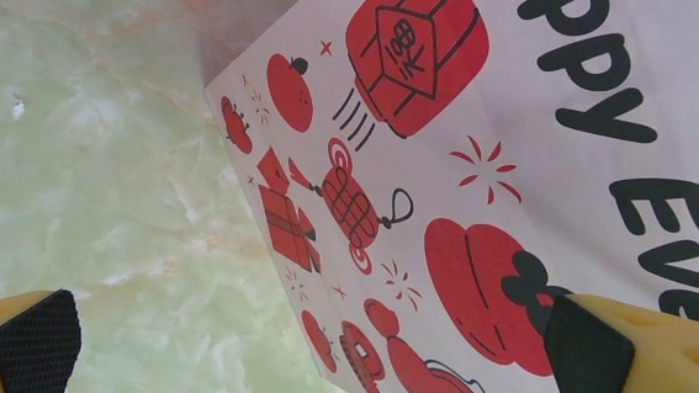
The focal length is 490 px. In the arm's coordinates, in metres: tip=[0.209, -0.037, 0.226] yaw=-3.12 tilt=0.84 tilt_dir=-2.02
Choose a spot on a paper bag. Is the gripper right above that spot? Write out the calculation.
Paper bag: pixel (459, 129)
Spot straight below the gripper: (145, 254)
Error right in the picture ≈ 0.061 m
Error up in the picture ≈ 0.043 m
Picture right, in the arm's axes = (cos(yaw), sin(yaw)) = (cos(-3.12), sin(-3.12)) = (-1.000, -0.022)
Picture up, in the arm's axes = (-sin(yaw), cos(yaw)) = (0.022, -1.000)
Move = error right · picture right + error up · picture up = 0.061 · (-1.000, -0.022) + 0.043 · (0.022, -1.000) = (-0.060, -0.044) m
Target = tip + move = (0.209, -0.037) + (-0.060, -0.044) = (0.149, -0.081) m
Length of the move = √((-0.060)² + (-0.044)²) = 0.074 m
Lined up (within 0.02 m)? 0.074 ≥ 0.02, so no
